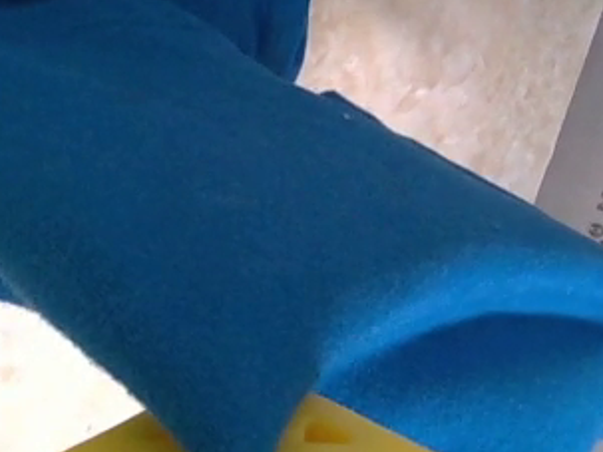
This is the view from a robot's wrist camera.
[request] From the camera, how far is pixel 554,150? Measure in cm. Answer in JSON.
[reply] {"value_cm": 81.4}
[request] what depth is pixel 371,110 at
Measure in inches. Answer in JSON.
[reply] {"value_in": 17.6}
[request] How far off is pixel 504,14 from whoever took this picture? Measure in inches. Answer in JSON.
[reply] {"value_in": 21.7}
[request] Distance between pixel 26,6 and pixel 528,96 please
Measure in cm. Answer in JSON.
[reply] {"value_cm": 50.4}
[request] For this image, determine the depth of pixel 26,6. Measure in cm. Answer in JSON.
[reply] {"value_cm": 21.3}
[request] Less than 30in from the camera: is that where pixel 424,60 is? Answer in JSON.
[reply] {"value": true}
